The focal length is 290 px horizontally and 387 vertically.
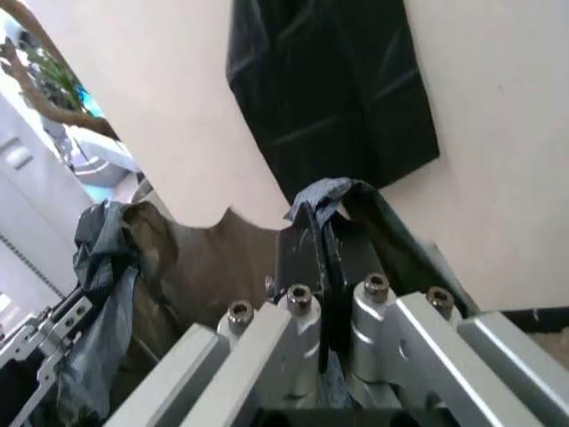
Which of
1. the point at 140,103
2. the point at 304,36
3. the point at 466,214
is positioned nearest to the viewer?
the point at 304,36

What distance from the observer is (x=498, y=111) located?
16.71 inches

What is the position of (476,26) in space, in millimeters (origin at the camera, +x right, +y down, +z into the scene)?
(260, -187, 382)

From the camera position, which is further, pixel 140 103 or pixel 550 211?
pixel 140 103

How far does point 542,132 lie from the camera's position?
41.8 cm

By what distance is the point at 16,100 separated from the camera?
1008 mm

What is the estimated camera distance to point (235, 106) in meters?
0.572

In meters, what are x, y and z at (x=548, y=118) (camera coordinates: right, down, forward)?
(0.379, -0.100, 0.408)

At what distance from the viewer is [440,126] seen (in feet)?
1.510

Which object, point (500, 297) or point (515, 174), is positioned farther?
point (500, 297)

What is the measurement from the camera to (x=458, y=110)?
0.441m

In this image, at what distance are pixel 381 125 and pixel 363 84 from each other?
0.058m

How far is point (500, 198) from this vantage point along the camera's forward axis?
48.7 cm

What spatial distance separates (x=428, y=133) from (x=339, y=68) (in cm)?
15.5

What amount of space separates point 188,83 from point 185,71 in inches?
0.69

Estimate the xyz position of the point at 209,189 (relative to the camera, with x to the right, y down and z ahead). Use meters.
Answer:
(-0.181, -0.044, 0.721)

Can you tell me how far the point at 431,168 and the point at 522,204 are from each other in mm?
152

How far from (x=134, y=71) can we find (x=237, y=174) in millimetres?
270

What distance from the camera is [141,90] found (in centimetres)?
62.8

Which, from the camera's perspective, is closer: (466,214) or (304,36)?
(304,36)

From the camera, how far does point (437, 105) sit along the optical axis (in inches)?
17.53

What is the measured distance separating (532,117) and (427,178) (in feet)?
0.504

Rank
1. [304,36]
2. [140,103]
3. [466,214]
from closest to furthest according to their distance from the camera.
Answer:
1. [304,36]
2. [466,214]
3. [140,103]
